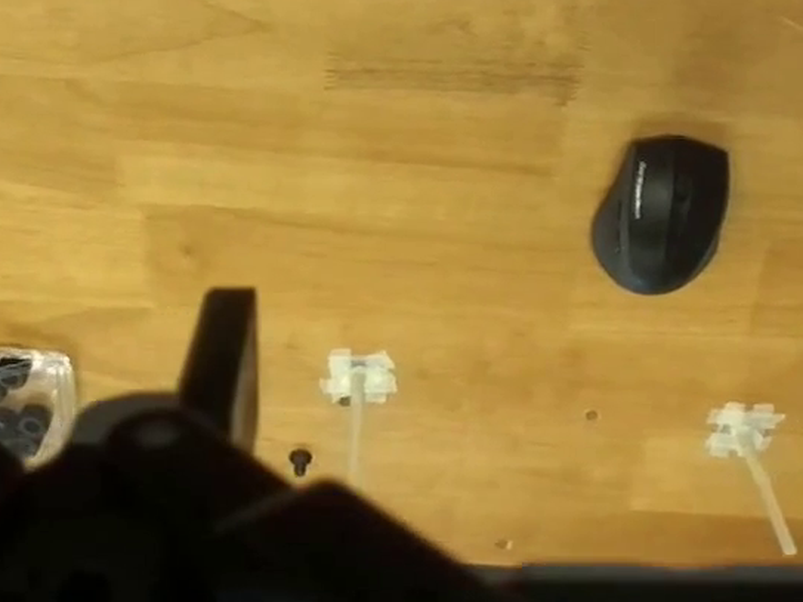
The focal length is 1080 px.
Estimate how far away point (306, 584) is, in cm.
8.6
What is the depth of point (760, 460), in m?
0.718
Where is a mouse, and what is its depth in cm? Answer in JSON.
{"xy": [664, 204], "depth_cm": 58.9}
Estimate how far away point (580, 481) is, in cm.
73.4
